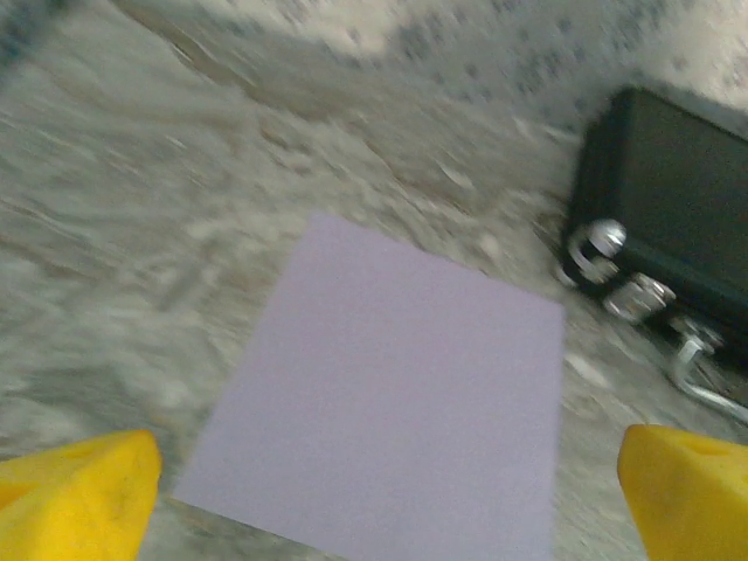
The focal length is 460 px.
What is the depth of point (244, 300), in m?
0.280
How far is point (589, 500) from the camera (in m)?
0.268
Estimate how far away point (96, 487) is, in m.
0.075
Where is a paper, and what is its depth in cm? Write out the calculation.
Location: (382, 427)
Opposite edges: (246, 354), (553, 471)
Span in pixels = √((553 - 246)² + (471 - 354)²) = 329 px
Real span ≈ 19.4 cm
Depth = focal length · real span / span in pixels = 460 · 19.4 / 329 = 27.1 cm
